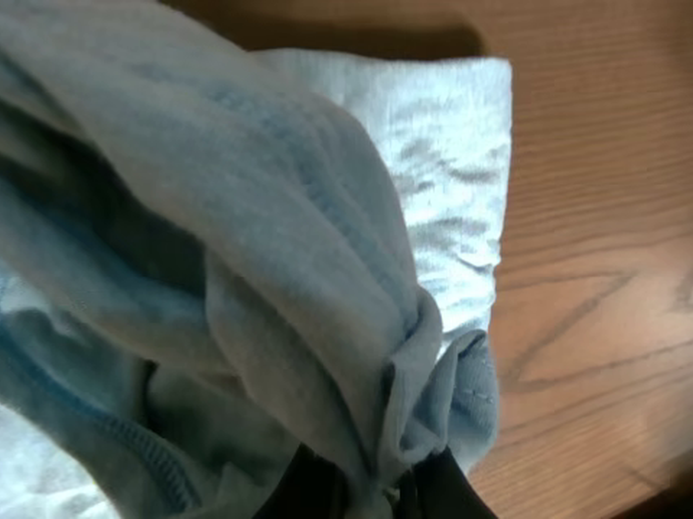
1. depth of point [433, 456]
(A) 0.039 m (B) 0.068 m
B
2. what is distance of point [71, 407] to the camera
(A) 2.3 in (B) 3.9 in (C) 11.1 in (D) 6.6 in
D
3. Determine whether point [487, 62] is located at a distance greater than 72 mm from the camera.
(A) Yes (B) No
A
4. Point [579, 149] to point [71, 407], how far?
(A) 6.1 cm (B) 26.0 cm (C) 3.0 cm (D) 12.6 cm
B
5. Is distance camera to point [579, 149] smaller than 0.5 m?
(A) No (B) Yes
B
